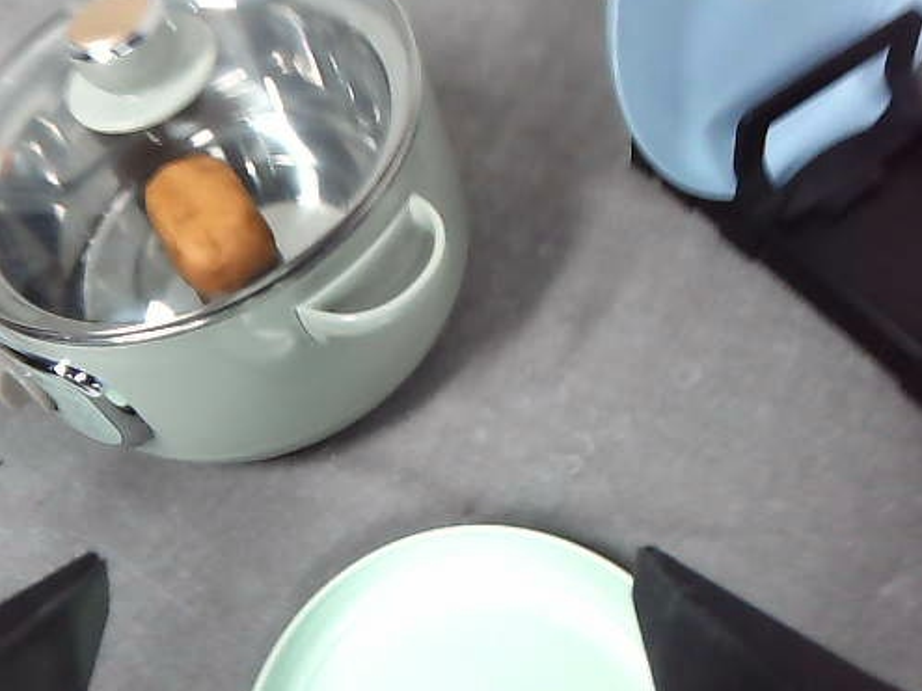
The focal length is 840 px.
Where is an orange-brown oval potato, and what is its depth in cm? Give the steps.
Position in the image: (203, 215)
Opposite edges: (166, 247), (250, 199)
Apparent span = √((250 − 166)² + (247 − 199)²) = 97 px
True span ≈ 4.8 cm
Depth = focal length × true span ÷ apparent span = 840 × 4.8 ÷ 97 = 41.6 cm
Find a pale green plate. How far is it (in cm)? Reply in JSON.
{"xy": [461, 684], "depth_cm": 36.2}
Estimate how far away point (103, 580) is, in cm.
12.3
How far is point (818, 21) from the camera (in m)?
0.417
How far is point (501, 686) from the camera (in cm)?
35.7
